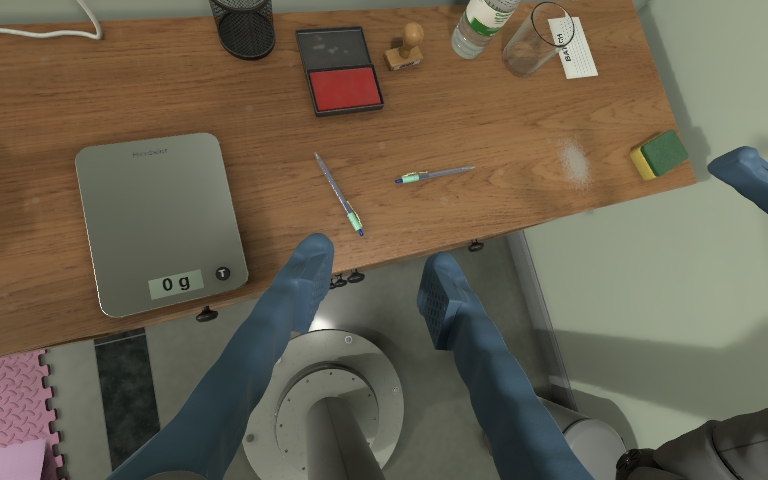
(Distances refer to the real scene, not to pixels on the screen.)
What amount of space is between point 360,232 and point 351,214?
30 mm

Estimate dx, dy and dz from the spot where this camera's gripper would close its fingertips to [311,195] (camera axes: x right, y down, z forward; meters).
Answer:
(-0.103, -0.082, 0.344)

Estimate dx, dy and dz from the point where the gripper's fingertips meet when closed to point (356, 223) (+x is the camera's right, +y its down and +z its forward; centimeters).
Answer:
(-3.7, -4.1, 34.4)

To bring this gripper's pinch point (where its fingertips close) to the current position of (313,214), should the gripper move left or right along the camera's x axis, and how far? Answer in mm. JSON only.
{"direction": "left", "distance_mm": 100}

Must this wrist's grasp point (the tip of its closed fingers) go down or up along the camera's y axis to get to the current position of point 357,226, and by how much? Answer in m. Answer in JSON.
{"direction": "up", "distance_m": 0.037}

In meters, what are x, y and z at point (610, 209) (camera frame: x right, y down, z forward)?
(0.658, -0.089, 1.024)

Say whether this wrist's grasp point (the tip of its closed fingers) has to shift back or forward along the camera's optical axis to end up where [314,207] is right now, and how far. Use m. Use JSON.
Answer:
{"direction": "forward", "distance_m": 0.342}

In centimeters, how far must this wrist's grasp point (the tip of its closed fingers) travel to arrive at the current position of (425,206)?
39.7

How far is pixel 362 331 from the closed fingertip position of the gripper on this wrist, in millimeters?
1166

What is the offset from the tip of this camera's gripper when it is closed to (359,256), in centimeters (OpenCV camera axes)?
(-3.3, 0.8, 34.7)

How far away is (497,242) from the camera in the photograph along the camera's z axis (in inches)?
58.57

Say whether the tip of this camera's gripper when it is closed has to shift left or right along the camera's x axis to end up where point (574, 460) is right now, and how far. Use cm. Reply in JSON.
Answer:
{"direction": "right", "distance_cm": 4.8}

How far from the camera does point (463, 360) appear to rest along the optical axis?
12.9 cm

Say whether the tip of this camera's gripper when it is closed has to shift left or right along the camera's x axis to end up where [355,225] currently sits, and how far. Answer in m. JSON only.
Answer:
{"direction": "left", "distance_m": 0.038}

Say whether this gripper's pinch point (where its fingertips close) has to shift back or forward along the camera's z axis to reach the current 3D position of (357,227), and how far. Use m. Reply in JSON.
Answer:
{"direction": "forward", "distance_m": 0.343}

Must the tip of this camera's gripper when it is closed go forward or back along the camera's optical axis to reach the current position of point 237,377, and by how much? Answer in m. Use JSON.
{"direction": "back", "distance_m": 0.087}

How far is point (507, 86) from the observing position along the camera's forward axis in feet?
2.091

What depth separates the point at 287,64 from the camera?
1.784 ft
